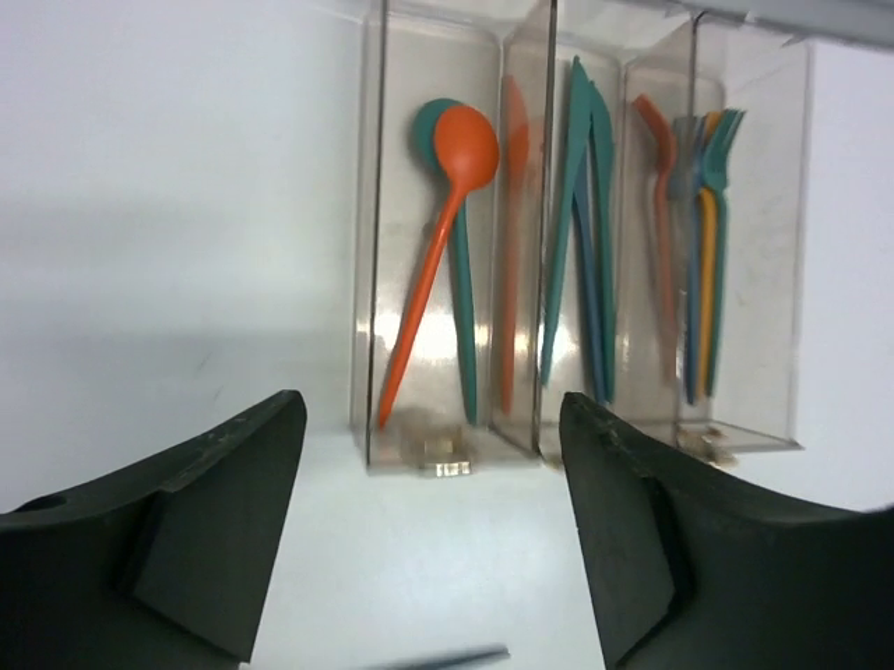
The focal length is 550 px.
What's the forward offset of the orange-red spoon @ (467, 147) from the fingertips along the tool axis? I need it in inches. 6.7
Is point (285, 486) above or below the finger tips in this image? below
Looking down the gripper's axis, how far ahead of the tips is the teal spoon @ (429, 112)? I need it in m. 0.188
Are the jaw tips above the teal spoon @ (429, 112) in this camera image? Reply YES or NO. NO
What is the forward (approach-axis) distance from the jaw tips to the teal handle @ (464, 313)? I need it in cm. 12.1
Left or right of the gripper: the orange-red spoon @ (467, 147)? right
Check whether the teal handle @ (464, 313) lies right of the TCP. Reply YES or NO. YES
